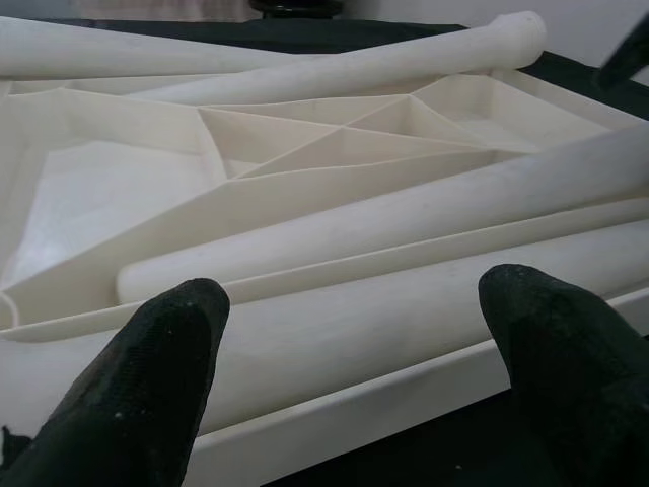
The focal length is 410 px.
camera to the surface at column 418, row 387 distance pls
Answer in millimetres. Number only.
129
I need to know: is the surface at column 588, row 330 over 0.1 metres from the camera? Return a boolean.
False
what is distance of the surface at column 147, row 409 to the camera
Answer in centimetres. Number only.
6.1
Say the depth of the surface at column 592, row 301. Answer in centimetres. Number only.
7.1
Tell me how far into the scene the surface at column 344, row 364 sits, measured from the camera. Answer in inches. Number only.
4.9
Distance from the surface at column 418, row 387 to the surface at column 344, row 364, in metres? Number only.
0.026
